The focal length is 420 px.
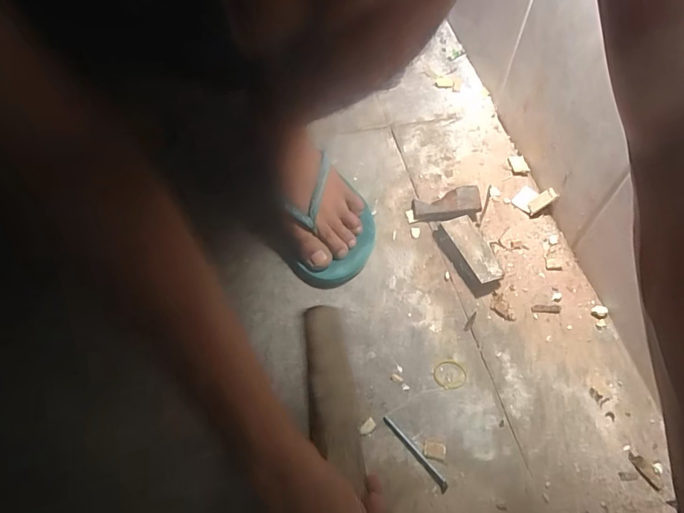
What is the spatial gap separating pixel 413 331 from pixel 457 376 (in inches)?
2.38

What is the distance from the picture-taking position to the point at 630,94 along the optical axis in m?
0.209

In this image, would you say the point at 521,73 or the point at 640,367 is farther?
the point at 521,73

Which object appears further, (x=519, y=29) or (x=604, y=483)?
(x=519, y=29)

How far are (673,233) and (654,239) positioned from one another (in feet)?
0.040

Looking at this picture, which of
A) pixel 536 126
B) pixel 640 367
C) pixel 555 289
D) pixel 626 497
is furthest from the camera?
pixel 536 126

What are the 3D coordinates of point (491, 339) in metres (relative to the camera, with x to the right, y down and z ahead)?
(0.154, 0.085, 0.423)

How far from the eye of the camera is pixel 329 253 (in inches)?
18.04

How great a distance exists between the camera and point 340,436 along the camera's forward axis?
28.1 centimetres

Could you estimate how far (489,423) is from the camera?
37.9 cm

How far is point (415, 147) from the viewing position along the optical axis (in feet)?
1.890

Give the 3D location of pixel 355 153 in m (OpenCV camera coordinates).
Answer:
(0.019, -0.139, 0.571)

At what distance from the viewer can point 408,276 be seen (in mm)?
464

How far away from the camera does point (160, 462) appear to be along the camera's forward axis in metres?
0.379

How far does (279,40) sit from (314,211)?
20.5cm

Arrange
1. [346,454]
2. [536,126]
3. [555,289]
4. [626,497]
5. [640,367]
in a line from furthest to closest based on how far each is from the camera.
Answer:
1. [536,126]
2. [555,289]
3. [640,367]
4. [626,497]
5. [346,454]

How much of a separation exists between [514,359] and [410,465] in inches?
5.69

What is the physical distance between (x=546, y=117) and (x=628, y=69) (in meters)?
0.313

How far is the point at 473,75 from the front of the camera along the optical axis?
26.15 inches

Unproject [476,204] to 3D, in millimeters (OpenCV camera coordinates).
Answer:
(160, -61, 490)

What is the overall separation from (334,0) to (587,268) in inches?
15.64

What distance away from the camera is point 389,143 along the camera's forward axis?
583mm

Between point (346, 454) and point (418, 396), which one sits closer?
point (346, 454)
